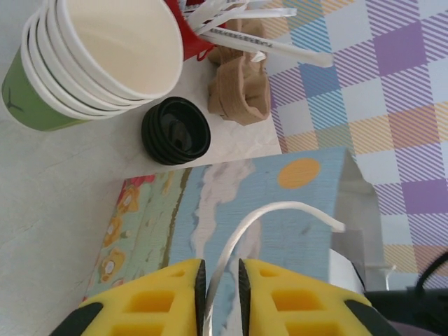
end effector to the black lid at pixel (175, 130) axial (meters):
0.296
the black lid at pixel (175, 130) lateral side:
left
